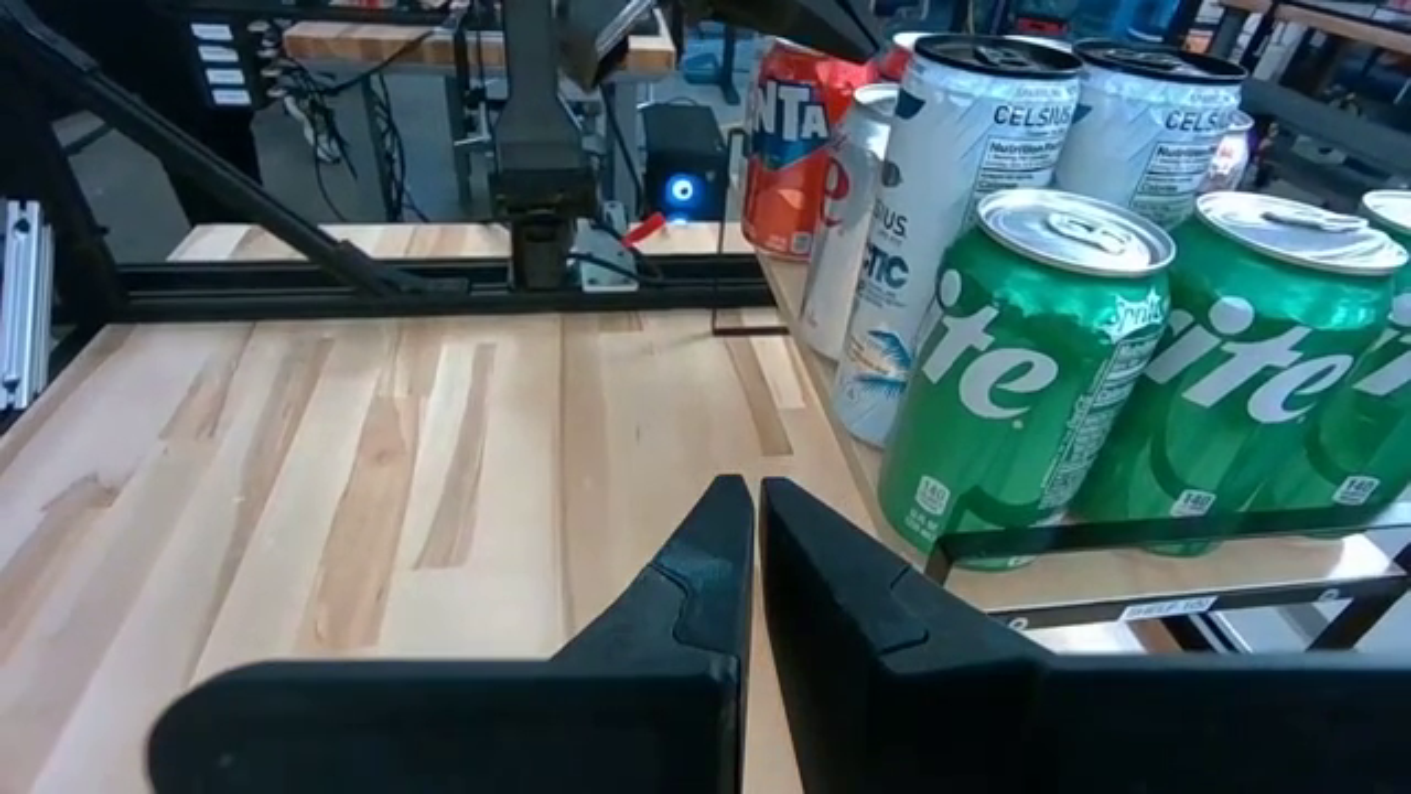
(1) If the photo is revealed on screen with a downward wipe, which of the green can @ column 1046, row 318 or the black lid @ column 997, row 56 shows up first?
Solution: the black lid
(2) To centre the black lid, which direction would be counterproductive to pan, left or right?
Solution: left
